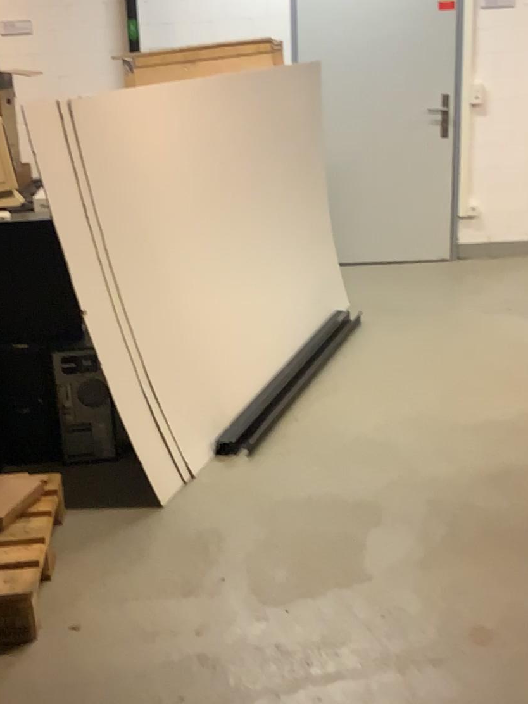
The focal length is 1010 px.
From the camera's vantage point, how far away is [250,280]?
462cm

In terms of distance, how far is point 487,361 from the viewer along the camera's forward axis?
15.6 feet

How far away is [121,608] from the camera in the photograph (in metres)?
2.79

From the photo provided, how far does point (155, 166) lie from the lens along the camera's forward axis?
12.9 ft

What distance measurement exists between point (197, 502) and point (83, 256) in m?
0.92

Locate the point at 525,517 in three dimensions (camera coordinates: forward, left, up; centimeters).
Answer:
(322, -83, -53)

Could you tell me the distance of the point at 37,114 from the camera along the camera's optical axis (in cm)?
336

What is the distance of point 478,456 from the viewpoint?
3706 millimetres

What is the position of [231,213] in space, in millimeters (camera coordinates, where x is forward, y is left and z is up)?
(4539, 147, 622)

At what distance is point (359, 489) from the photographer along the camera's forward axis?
3.48 m

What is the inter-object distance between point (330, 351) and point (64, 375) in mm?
1595

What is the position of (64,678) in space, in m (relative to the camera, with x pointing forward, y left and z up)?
(2.48, 0.49, -0.81)

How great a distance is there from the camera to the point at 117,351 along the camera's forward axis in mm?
3462

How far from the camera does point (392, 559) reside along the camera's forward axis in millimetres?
2993
